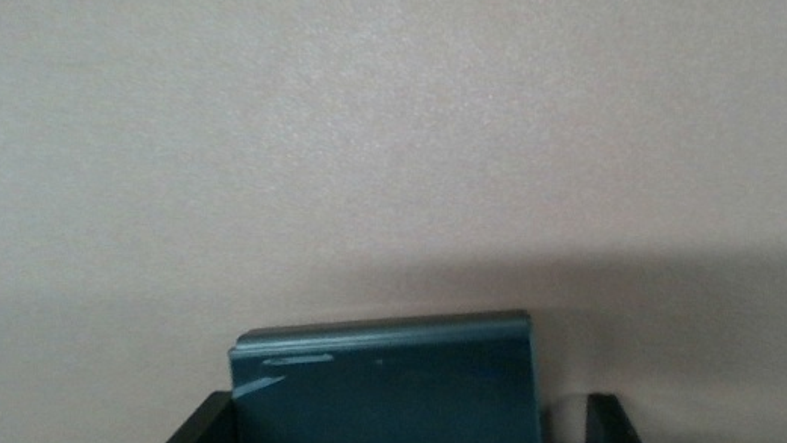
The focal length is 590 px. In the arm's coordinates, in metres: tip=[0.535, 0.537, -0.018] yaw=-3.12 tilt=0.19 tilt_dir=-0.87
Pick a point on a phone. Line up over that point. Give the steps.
Phone: pixel (391, 433)
Spot straight below the gripper: (419, 408)
Gap right in the image: about -0.001 m
Gap up in the image: about 0.005 m (measured in the arm's xy plane; from this camera angle, the point appears below the landing spot)
Image right, in the arm's axes = (cos(yaw), sin(yaw)) = (cos(-3.12), sin(-3.12)) = (-1.000, -0.022)
Image up, in the arm's axes = (-sin(yaw), cos(yaw)) = (0.022, -1.000)
Move = gap right * image right + gap up * image up = -0.001 * (-1.000, -0.022) + 0.005 * (0.022, -1.000) = (0.001, -0.005) m
Goal = tip + move = (0.535, 0.537) + (0.001, -0.005) = (0.536, 0.532) m
Length of the move = sqrt(0.001^2 + (-0.005)^2) = 0.005 m
Lined up before moving (within 0.02 m)? 0.005 < 0.02, so yes
